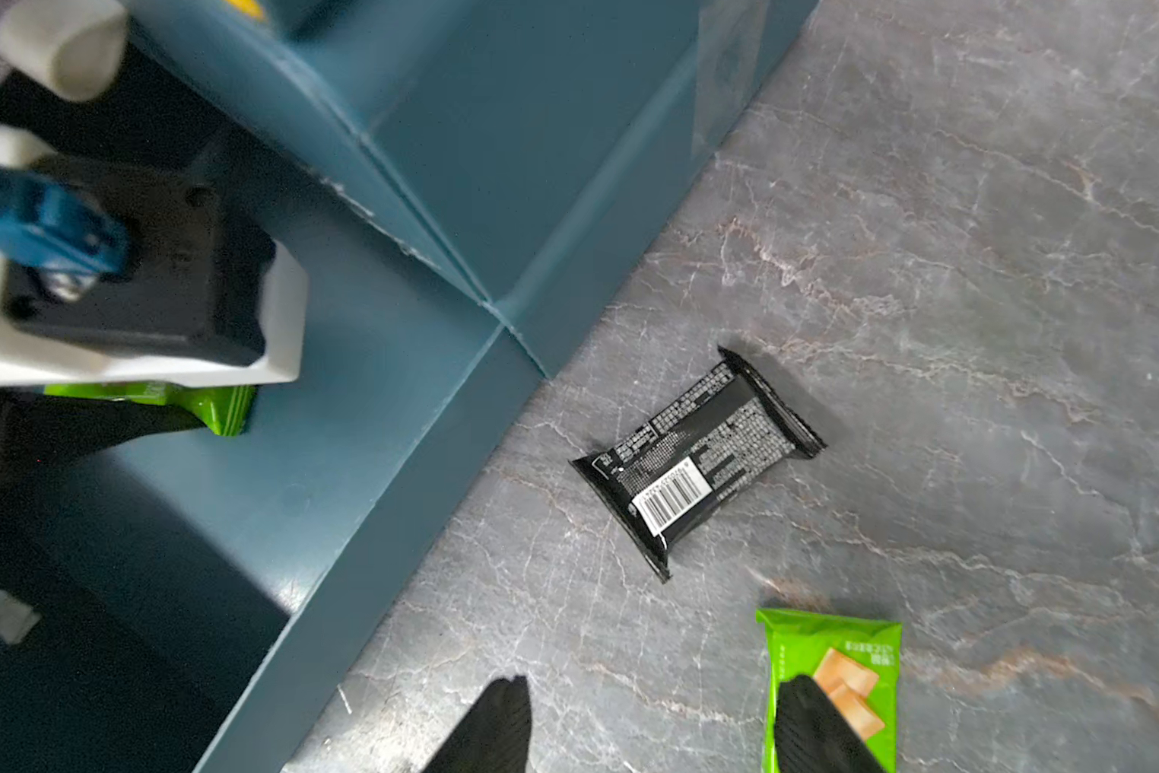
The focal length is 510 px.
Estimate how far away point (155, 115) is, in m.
0.197
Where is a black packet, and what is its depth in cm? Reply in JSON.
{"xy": [729, 427], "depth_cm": 18.8}
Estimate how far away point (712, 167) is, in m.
0.226
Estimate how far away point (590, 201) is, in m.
0.140
